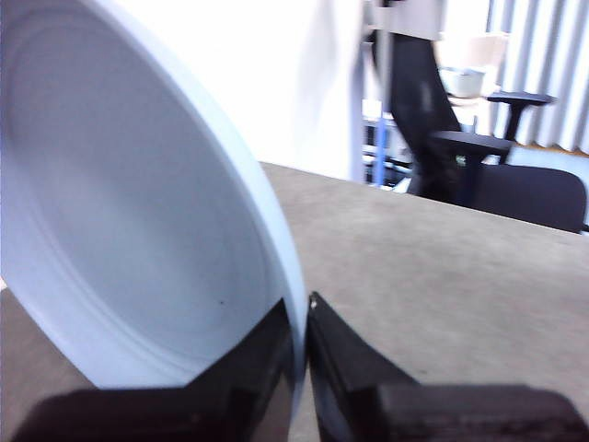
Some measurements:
<question>I want the one farther from the camera, the office chair at (460, 138) or the plate at (121, 222).</question>
<answer>the office chair</answer>
<question>I want the one farther from the camera, pixel (202, 90) or pixel (358, 112).</question>
<answer>pixel (358, 112)</answer>
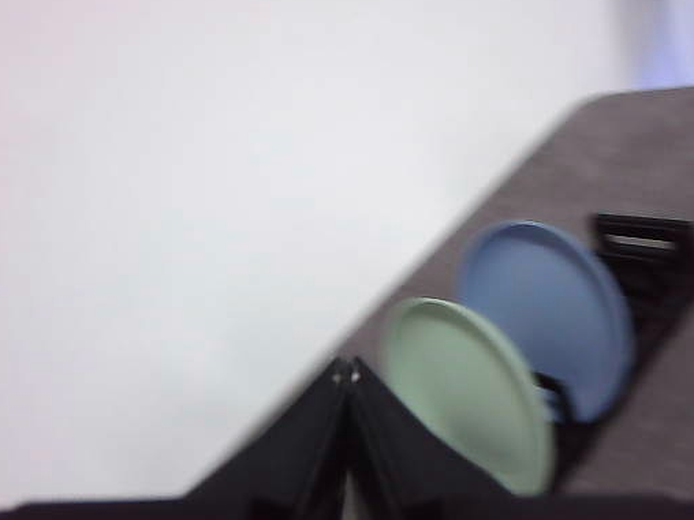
<question>I want the one farther from the camera, the rack at (650, 260) or pixel (440, 519).</question>
<answer>the rack at (650, 260)</answer>
<question>I want the one farther from the camera, pixel (488, 466) or pixel (526, 199).</question>
<answer>pixel (526, 199)</answer>
